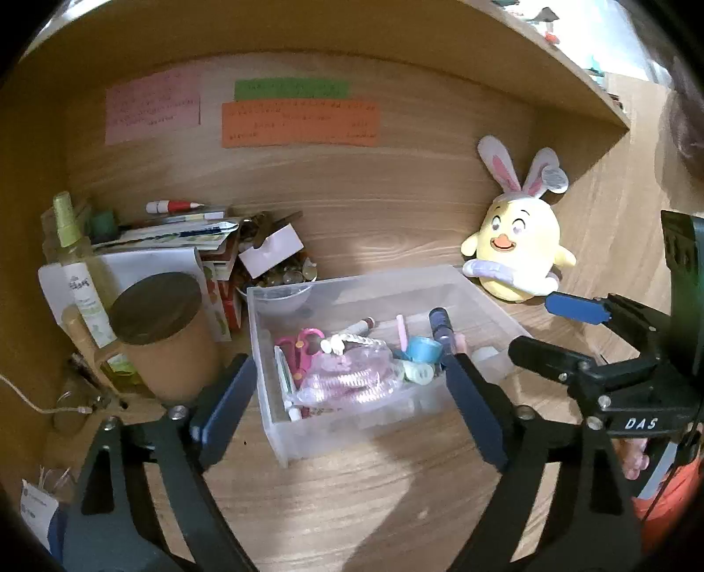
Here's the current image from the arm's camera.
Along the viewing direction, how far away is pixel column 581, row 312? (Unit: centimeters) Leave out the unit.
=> 15.8
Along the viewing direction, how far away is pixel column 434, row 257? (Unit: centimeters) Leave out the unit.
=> 47.7
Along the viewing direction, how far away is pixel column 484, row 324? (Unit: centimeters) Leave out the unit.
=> 29.4
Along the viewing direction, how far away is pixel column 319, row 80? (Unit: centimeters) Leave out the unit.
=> 27.1
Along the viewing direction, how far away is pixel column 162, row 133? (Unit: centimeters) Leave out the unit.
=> 24.1
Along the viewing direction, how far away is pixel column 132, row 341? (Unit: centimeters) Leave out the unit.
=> 14.7
